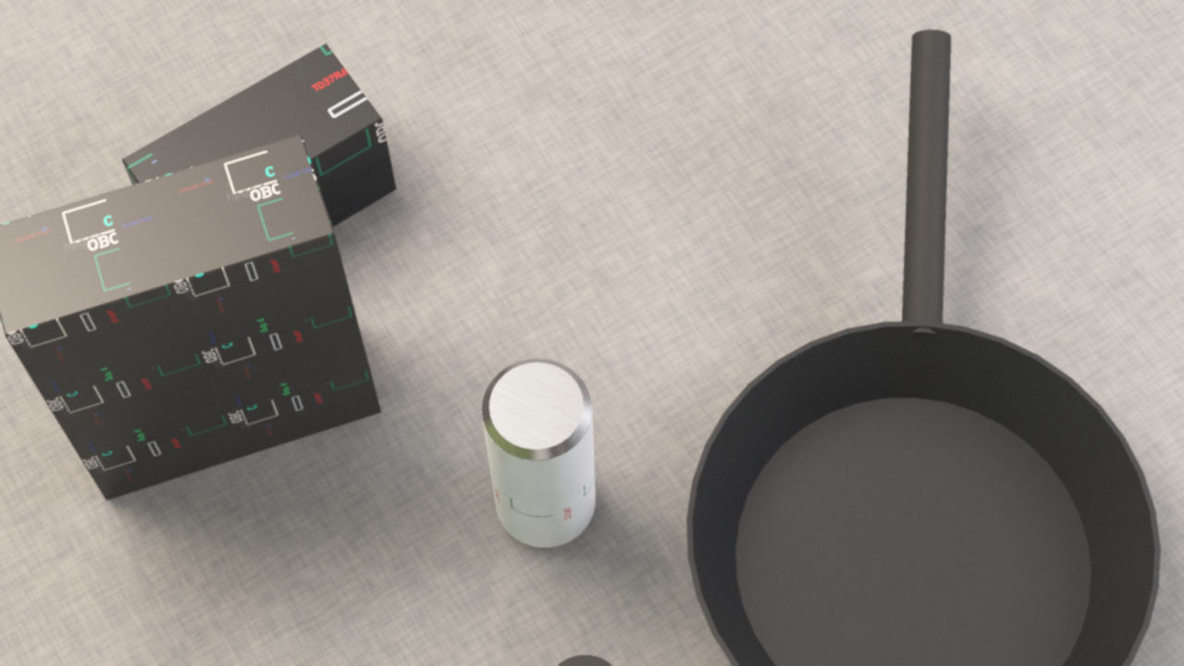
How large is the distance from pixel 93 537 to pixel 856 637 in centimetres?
40.6

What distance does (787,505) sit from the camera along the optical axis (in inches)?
45.51

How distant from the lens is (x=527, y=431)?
40.76 inches

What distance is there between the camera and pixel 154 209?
3.286 ft

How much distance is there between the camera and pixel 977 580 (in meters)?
1.137

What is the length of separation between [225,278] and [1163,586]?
0.513 meters

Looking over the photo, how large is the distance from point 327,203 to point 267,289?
197 mm

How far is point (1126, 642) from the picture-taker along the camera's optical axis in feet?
3.561

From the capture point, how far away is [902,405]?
1.179 m

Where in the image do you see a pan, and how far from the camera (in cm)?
[921,484], 116.0 cm

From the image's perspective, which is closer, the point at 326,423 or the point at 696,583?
the point at 696,583

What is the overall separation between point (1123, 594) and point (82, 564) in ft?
1.779

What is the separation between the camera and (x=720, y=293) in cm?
121.4

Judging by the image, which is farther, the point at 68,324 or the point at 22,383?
the point at 22,383

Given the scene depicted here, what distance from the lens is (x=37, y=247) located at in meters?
0.994

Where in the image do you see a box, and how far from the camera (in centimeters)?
(188, 317), 101.8 centimeters

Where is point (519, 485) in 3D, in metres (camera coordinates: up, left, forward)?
(-0.075, 0.036, 1.069)

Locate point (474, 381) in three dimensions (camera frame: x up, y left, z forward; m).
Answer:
(-0.027, 0.065, 1.193)

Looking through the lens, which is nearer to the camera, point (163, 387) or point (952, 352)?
point (163, 387)
